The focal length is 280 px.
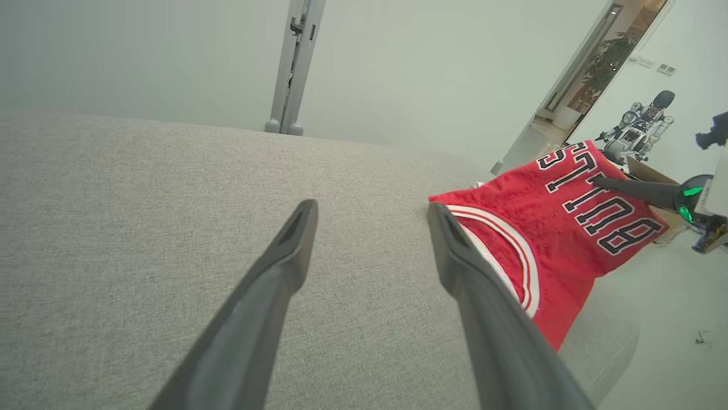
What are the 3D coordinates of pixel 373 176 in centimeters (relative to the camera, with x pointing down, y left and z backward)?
(-3.0, -1.5, -42.3)

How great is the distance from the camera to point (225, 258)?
22.6cm

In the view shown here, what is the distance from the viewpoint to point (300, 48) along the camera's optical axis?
2.272ft

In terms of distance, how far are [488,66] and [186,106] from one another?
937 millimetres

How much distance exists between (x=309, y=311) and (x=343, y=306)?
2.9 centimetres

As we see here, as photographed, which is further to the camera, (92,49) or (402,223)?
(92,49)

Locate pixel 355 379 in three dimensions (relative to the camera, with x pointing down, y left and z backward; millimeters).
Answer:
(132, 6, -195)

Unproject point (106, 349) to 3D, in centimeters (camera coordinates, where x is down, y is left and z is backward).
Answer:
(9.2, 15.2, -15.4)

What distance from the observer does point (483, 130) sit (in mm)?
1131

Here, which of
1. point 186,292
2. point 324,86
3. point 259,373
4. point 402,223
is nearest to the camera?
point 259,373

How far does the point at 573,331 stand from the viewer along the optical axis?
33.0 centimetres

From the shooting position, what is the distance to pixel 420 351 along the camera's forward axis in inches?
9.02

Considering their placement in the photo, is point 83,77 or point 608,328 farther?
point 83,77

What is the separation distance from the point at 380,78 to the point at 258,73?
0.345m

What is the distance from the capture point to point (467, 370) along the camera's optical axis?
0.770 feet

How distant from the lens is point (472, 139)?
1144 mm

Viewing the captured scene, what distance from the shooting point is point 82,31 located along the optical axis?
19.68 inches

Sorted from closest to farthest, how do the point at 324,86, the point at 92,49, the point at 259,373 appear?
the point at 259,373, the point at 92,49, the point at 324,86

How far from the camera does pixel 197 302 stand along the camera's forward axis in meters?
0.193

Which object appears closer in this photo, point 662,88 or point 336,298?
point 336,298

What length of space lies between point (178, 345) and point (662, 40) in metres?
3.940

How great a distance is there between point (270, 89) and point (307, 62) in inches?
4.76

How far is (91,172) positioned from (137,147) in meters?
0.061
